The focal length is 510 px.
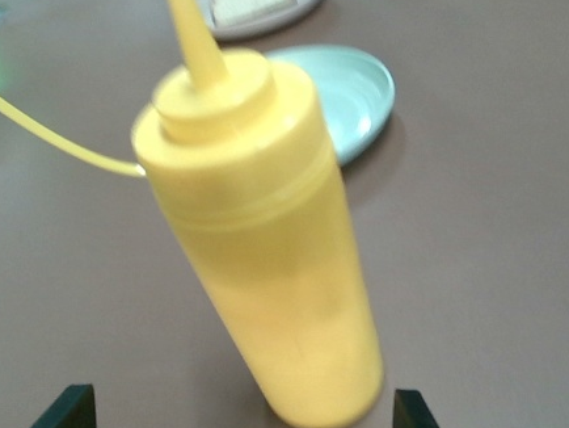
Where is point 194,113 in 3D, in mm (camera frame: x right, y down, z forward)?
(-25, -28, 143)

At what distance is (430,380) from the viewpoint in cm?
25.1

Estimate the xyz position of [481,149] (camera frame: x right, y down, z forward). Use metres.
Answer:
(0.143, -0.047, 0.368)

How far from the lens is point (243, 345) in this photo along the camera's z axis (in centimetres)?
20.9

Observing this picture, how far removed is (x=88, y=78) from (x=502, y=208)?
546mm

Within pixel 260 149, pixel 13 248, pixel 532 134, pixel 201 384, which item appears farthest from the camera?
pixel 13 248

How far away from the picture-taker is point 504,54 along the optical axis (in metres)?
0.454

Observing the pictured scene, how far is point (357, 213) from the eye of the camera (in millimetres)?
350

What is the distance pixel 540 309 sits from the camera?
0.264 metres

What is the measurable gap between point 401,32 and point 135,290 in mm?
383

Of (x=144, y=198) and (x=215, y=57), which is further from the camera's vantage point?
(x=144, y=198)

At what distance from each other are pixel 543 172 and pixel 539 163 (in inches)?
0.39

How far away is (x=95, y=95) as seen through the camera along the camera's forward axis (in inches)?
24.00

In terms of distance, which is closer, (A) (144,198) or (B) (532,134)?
(B) (532,134)

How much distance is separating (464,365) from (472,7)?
0.427 metres

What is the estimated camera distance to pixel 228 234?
0.506ft

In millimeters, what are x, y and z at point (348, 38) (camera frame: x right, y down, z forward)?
(69, -191, 554)

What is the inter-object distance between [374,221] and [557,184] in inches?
4.69

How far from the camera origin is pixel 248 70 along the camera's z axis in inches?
6.05

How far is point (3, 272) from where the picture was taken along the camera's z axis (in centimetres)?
39.9

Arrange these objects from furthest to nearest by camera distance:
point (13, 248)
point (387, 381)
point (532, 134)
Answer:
1. point (13, 248)
2. point (532, 134)
3. point (387, 381)

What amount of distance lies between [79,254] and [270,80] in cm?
29.7

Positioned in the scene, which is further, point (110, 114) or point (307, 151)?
point (110, 114)
